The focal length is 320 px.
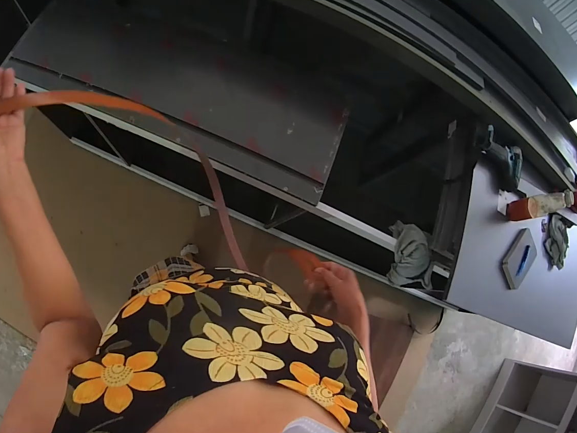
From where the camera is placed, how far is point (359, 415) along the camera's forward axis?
0.768 feet

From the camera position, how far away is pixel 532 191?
71.8cm

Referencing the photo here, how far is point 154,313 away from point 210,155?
49.7 cm

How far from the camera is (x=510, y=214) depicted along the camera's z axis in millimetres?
694

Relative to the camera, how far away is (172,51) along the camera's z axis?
2.374 feet

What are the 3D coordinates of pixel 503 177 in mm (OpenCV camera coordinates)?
(579, -91, 699)

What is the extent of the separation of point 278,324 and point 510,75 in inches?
36.09

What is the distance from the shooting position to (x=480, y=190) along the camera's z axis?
0.677 metres

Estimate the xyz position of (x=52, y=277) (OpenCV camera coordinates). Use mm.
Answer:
(-266, 75, 285)

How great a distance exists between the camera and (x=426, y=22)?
0.641 metres

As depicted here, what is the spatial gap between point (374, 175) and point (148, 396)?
4.430ft

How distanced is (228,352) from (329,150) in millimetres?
598

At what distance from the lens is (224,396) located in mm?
198

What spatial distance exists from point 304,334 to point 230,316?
0.247ft

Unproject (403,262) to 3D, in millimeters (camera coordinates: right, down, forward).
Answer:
(300, 118, 779)

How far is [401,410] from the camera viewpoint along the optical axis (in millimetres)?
1285

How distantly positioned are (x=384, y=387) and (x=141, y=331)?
1.430m

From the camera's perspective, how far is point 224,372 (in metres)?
0.215
